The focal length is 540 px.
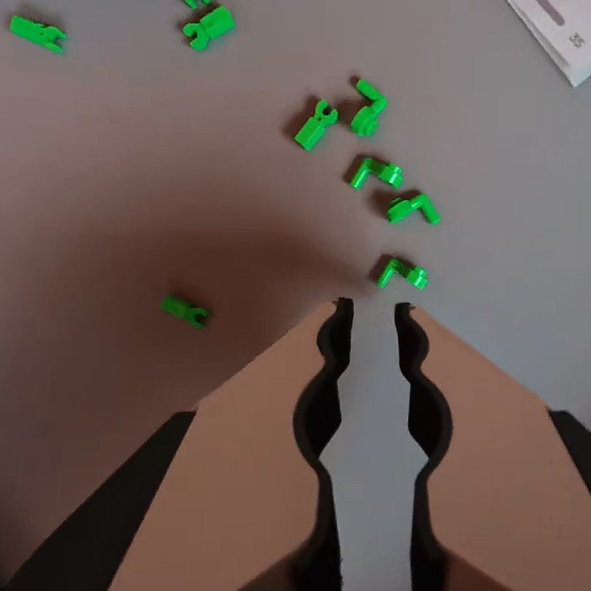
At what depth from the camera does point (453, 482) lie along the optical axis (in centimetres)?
7.5

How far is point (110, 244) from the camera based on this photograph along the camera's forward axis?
18.6 cm

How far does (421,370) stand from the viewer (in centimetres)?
10.1

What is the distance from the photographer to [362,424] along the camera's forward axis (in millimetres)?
167

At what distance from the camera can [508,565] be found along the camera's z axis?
6.2cm

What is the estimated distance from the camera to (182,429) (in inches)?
3.69

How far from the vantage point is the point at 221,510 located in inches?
3.01

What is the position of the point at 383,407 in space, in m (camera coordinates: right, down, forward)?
(0.030, 0.037, 0.165)

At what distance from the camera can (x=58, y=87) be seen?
187 mm

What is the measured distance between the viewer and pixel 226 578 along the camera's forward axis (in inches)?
2.60
